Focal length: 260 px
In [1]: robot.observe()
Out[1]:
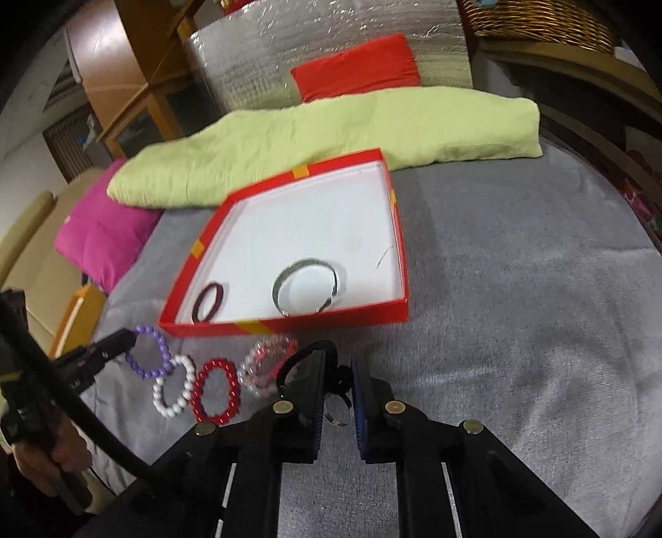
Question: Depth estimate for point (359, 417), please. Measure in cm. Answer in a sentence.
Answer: Point (359, 417) sits about 7.8 centimeters away.

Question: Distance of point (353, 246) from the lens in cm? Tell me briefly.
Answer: 25.0 centimeters.

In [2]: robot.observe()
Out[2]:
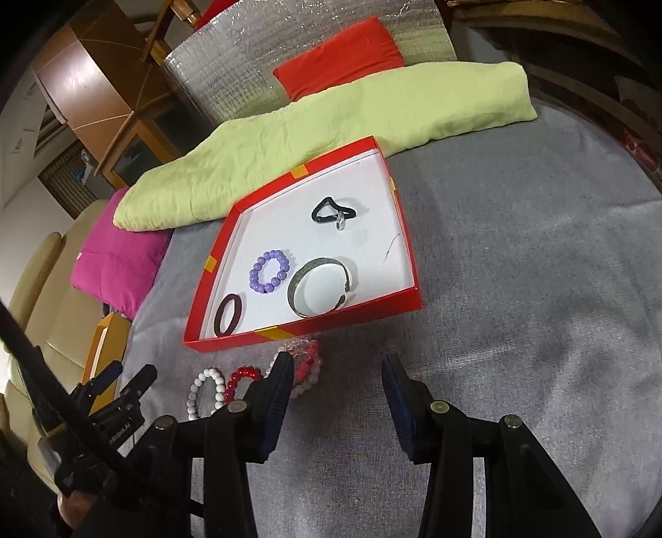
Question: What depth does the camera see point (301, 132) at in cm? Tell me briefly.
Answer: 35.8 centimeters, roughly.

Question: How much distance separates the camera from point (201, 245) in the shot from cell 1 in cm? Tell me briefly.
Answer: Approximately 32.5 centimeters.

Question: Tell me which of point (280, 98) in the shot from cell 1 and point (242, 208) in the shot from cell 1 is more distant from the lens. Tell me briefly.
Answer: Looks like point (280, 98) in the shot from cell 1.

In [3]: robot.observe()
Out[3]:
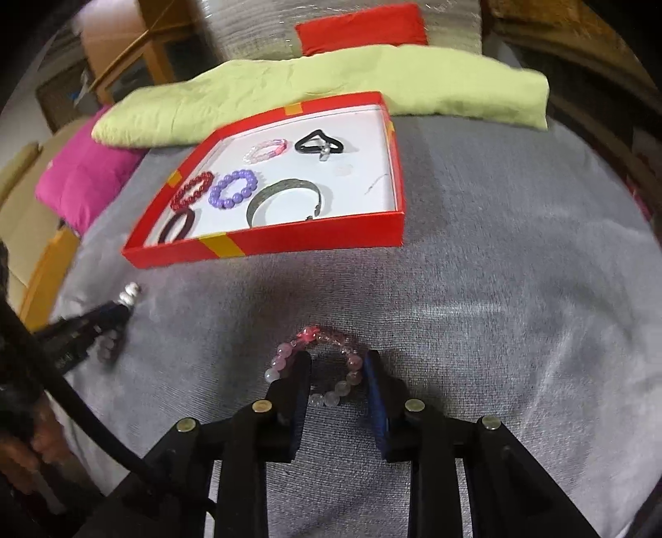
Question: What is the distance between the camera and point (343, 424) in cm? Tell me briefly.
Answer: Close to 11.1 centimeters.

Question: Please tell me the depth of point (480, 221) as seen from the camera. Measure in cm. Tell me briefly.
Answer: Estimated at 16.2 centimeters.

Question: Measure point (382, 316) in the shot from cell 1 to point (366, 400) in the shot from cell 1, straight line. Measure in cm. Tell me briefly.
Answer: Approximately 10.5 centimeters.

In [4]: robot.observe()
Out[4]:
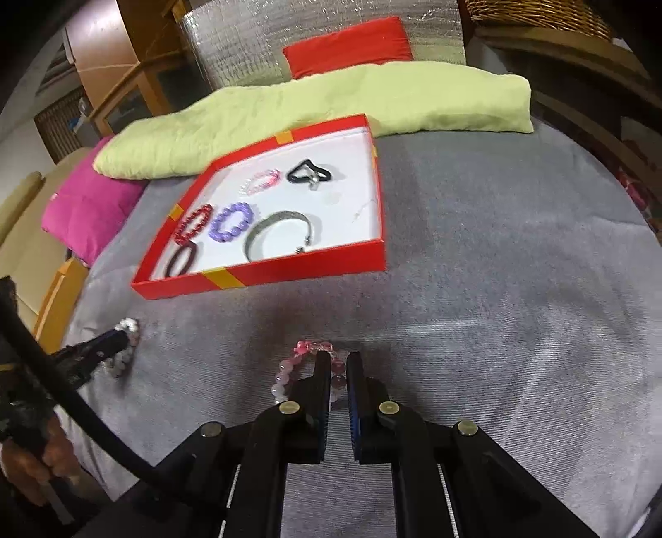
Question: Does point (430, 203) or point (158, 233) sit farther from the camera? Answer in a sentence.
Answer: Point (158, 233) is the farther one.

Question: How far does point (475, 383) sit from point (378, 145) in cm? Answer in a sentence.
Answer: I'd say 30.6 centimeters.

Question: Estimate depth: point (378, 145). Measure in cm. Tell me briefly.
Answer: Estimated at 29.8 centimeters.

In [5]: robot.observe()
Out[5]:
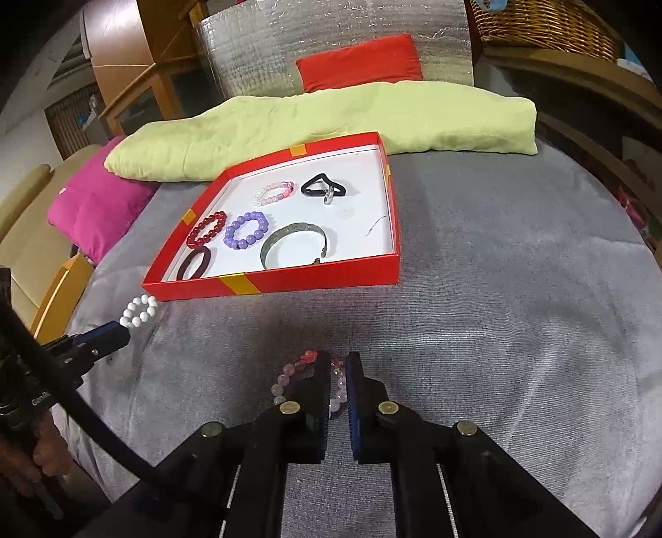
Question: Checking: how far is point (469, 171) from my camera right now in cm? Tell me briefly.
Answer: 27.8 centimeters or so.

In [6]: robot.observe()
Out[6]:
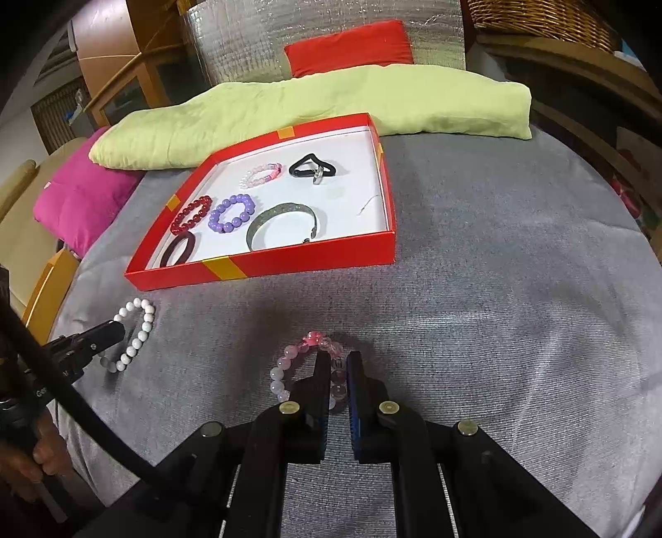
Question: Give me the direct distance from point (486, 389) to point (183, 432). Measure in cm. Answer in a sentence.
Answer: It comes to 18.4 centimeters.

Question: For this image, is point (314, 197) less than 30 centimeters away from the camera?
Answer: Yes.

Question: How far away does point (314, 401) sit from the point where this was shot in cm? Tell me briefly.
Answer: Depth: 8.5 centimeters.

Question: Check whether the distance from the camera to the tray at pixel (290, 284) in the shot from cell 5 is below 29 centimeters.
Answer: Yes.

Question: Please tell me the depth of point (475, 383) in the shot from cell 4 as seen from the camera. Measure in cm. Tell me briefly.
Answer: Looks like 11.6 centimeters.

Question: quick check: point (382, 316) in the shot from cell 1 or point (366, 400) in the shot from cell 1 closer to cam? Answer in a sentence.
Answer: I'd say point (366, 400) in the shot from cell 1.

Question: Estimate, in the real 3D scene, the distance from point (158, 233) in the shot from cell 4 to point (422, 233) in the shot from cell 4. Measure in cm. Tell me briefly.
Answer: Around 30.1 centimeters, point to point.

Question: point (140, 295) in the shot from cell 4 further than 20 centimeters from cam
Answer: Yes.

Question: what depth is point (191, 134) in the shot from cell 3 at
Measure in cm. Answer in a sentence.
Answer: That's 32.6 centimeters.

